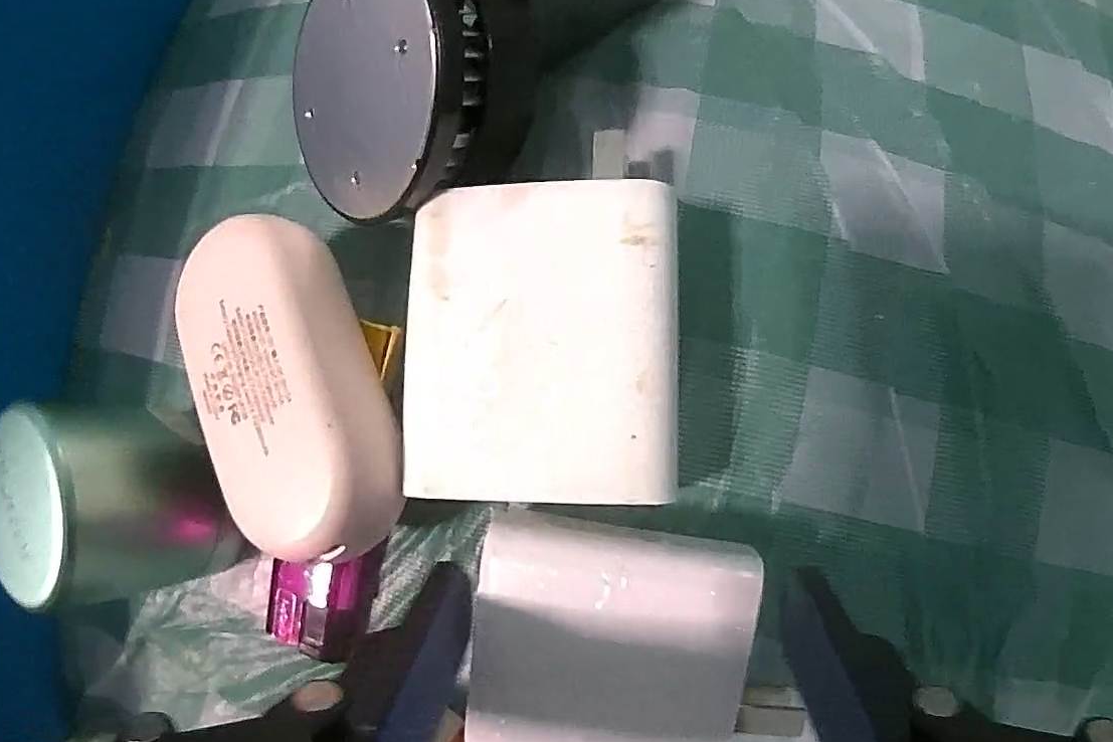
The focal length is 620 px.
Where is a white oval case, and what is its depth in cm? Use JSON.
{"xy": [286, 395], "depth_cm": 9.7}
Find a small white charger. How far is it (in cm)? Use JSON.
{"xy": [612, 667], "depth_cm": 10.1}
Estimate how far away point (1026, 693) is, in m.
0.12
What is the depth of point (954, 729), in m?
0.07
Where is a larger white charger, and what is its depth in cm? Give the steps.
Location: (542, 345)
Opposite edges: (540, 182), (540, 503)
Span in the image = 503 - 182 = 321 px
True span ≈ 5.6 cm
Depth = focal length · true span / span in the image = 620 · 5.6 / 321 = 10.8 cm
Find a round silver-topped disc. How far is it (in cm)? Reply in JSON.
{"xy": [366, 78], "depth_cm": 9.5}
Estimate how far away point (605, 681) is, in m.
0.10
